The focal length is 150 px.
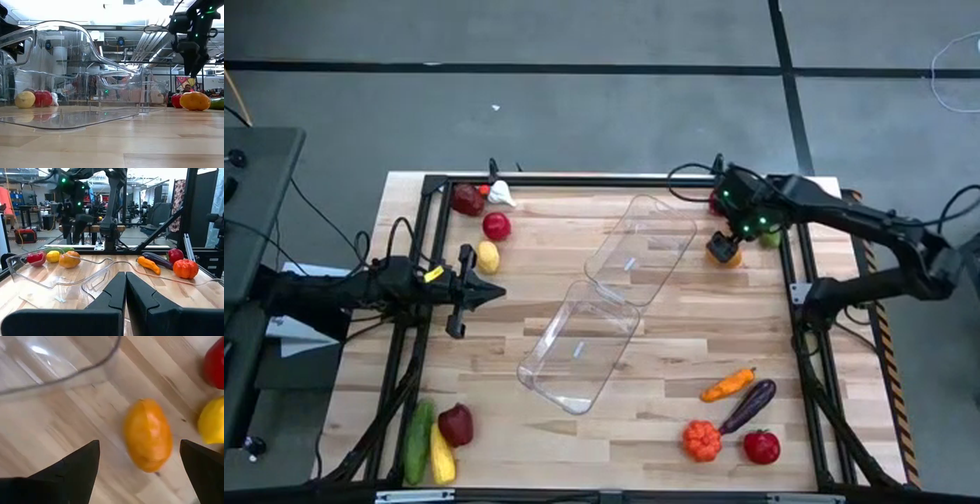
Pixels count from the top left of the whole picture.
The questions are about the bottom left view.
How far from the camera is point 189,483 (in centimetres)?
22.1

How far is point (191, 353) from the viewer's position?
20.5 centimetres

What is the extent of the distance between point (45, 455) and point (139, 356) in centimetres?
20.2

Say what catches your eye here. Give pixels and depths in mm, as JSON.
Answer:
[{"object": "orange oval toy fruit", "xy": [148, 434], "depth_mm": 162}]

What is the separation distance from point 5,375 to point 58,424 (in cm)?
10.3

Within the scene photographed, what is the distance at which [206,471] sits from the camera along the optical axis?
2.83 inches

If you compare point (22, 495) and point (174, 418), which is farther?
point (174, 418)

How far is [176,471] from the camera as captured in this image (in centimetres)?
22.2

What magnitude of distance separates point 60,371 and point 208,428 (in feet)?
0.715

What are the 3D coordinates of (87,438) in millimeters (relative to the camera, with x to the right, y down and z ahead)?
(-36, 28, 231)

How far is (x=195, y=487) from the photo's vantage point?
0.265 feet

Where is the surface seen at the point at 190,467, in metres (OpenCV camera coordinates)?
(0.049, 0.030, 0.089)

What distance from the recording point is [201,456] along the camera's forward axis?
0.076 metres

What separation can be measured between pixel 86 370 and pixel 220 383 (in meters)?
0.180

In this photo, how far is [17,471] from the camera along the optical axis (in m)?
0.246

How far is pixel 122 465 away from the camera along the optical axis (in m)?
0.229

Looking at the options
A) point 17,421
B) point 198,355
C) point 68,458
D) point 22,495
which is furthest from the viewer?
point 17,421

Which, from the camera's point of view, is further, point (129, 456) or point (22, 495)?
point (129, 456)
